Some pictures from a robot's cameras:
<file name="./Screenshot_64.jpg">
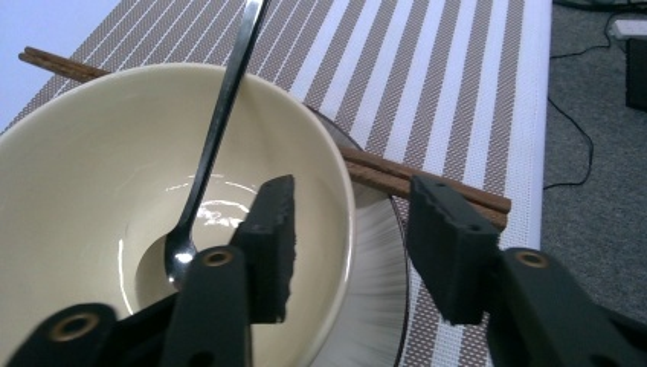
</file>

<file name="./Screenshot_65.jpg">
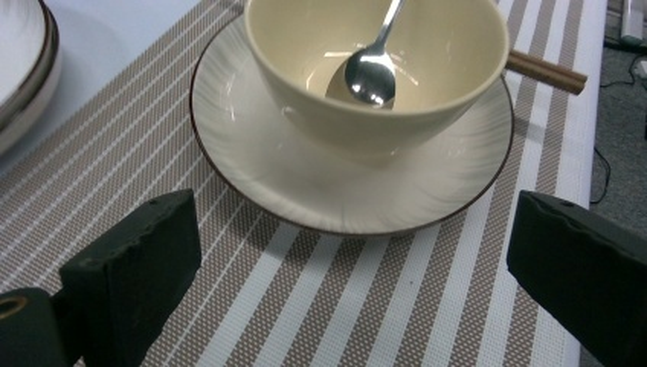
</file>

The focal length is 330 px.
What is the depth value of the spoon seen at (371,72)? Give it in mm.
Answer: 191 mm
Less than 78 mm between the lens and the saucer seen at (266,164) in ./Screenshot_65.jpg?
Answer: nope
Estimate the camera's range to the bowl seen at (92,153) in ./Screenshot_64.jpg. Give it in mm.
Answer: 138 mm
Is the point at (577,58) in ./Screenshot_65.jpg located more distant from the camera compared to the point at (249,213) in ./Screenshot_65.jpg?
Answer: yep
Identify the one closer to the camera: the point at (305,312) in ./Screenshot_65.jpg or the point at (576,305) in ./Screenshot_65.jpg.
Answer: the point at (576,305) in ./Screenshot_65.jpg
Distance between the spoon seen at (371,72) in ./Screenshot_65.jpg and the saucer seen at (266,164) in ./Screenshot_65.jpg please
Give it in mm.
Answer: 80 mm
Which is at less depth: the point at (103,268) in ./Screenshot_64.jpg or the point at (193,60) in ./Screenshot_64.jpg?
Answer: the point at (103,268) in ./Screenshot_64.jpg
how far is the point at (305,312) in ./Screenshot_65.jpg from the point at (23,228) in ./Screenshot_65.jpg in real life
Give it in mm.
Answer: 153 mm
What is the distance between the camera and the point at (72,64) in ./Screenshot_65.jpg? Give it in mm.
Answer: 226 mm
